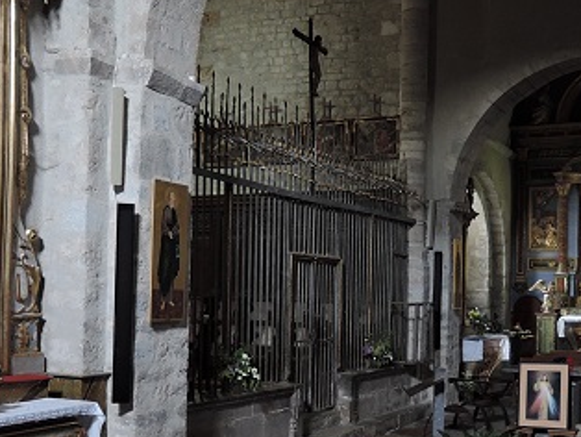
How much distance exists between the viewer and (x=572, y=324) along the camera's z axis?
17.6 m

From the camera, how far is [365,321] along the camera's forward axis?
38.1 feet

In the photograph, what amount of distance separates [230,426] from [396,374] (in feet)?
13.5

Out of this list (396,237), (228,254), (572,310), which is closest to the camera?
(228,254)

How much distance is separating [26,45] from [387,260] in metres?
6.97

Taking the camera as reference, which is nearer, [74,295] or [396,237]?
[74,295]

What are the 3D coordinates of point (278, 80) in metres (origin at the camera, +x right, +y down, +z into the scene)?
(-0.19, -2.31, 15.52)

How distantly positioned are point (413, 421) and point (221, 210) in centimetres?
456

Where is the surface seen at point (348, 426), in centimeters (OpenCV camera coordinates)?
(67, 241, 1029)

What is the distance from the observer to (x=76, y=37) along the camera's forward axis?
6514 millimetres

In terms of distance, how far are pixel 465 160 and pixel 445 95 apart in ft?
3.31

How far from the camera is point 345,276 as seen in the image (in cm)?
1106

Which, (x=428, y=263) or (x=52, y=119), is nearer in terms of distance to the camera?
(x=52, y=119)

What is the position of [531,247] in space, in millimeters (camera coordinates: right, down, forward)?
(5245, 624, 19424)

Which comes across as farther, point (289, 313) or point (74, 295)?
point (289, 313)

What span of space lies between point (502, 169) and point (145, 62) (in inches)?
557

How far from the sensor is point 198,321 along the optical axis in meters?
8.54

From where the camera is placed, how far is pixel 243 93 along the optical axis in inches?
624

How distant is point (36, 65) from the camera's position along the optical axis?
649 centimetres

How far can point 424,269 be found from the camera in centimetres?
1298

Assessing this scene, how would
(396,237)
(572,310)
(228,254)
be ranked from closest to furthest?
(228,254), (396,237), (572,310)

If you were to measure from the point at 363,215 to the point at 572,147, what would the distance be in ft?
31.2

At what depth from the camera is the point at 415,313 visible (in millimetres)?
12800
